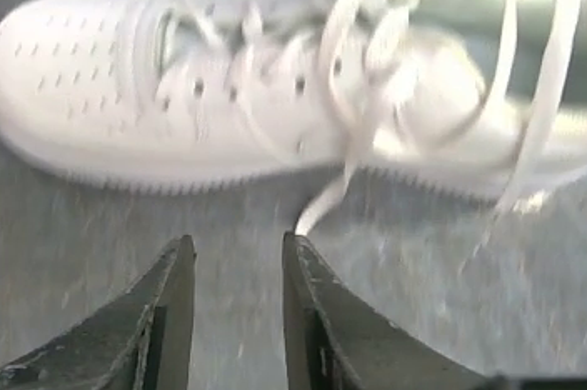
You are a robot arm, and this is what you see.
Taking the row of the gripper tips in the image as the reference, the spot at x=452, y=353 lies below it.
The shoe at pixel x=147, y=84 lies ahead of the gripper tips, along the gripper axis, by 10 cm.
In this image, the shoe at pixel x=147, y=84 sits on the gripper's left.
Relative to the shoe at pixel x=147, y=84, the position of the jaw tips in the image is lower.
